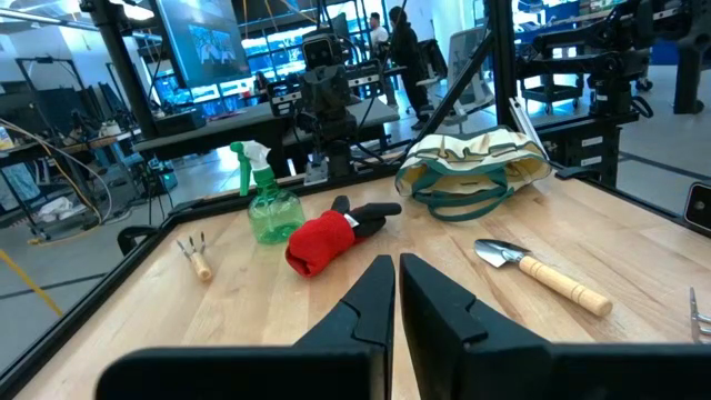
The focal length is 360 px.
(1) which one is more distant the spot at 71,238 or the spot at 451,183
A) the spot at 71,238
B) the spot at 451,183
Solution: A)
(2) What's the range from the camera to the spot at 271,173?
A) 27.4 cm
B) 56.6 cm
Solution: B)
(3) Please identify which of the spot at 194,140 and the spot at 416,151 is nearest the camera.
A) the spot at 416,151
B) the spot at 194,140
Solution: A)
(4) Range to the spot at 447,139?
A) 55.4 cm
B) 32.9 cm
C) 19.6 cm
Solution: A)
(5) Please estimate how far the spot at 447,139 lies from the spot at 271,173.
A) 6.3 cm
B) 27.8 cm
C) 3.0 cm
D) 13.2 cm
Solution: B)
